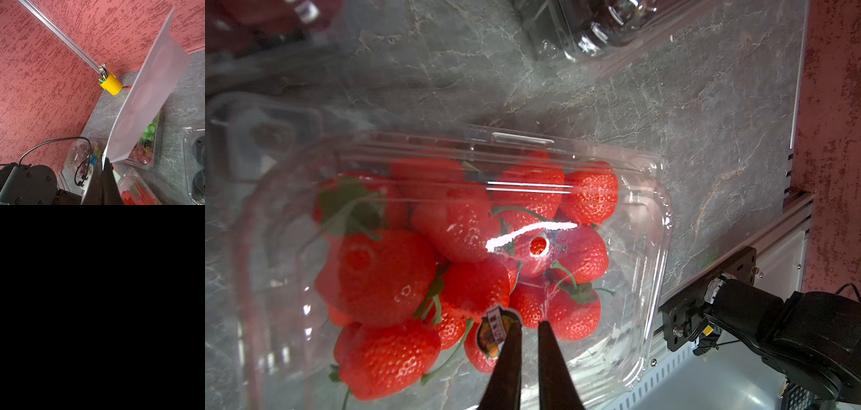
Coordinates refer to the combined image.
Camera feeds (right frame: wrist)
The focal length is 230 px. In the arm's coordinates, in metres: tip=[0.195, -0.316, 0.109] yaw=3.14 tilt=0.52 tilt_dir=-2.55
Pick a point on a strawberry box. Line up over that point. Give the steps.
Strawberry box: at (454, 231)
Where the gripper would land: (507, 296)
Error right in the image ≈ -0.024 m
Error up in the image ≈ 0.035 m
Image right, in the arm's axes = (cos(yaw), sin(yaw)) = (cos(3.14), sin(3.14)) = (-1.000, 0.002)
Image up, in the arm's axes = (-sin(yaw), cos(yaw)) = (-0.002, -1.000)
Move = error right × image right + error up × image up = -0.024 × (-1.000, 0.002) + 0.035 × (-0.002, -1.000) = (0.024, -0.035) m
Target = tip + move = (0.195, -0.316) + (0.024, -0.035) = (0.219, -0.351) m
Distance to move = √(0.024² + (-0.035)²) = 0.042 m
Lined up to begin with (within 0.02 m)? 0.042 ≥ 0.02, so no
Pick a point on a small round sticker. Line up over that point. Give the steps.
Small round sticker: at (493, 334)
Where the gripper would land: (507, 296)
Error right in the image ≈ -0.014 m
Error up in the image ≈ 0.000 m
Image right, in the arm's axes = (cos(yaw), sin(yaw)) = (cos(3.14), sin(3.14)) = (-1.000, 0.002)
Image up, in the arm's axes = (-sin(yaw), cos(yaw)) = (-0.002, -1.000)
Move = error right × image right + error up × image up = -0.014 × (-1.000, 0.002) + 0.000 × (-0.002, -1.000) = (0.014, 0.000) m
Target = tip + move = (0.195, -0.316) + (0.014, 0.000) = (0.209, -0.316) m
Distance to move = √(0.014² + 0.000²) = 0.014 m
Lined up to begin with (within 0.02 m)? 0.014 < 0.02, so yes
